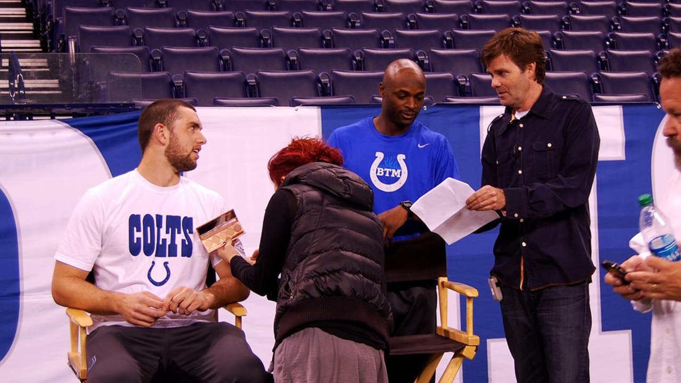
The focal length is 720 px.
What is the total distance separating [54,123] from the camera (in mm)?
3652

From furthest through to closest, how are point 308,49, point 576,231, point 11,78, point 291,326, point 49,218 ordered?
point 308,49 > point 11,78 > point 49,218 > point 576,231 > point 291,326

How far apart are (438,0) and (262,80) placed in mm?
3338

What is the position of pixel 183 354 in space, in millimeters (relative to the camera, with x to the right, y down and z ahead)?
(-582, 606, 2682)

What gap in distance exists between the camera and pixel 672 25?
843cm

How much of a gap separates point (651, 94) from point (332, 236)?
5280 mm

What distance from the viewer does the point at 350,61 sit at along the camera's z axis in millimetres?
6500

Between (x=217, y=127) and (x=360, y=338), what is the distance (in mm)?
1934

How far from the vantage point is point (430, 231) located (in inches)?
111

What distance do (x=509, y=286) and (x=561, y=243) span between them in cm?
24

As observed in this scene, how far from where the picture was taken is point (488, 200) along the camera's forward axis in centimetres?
248

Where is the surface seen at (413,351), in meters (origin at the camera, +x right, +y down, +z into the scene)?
(0.26, 0.56, 2.53)

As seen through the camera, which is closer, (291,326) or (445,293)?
(291,326)

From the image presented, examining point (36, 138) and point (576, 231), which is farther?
point (36, 138)

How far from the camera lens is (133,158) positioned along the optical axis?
12.3ft

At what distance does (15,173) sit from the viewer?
141 inches

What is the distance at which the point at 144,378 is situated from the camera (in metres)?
2.55

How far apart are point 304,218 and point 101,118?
1948mm

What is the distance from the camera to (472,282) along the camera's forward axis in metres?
3.95

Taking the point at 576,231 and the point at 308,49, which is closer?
the point at 576,231

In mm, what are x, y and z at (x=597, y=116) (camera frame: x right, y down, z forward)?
(1478, -429, 4145)

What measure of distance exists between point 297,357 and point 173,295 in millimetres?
720

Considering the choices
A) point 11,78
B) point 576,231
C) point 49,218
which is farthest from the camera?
point 11,78
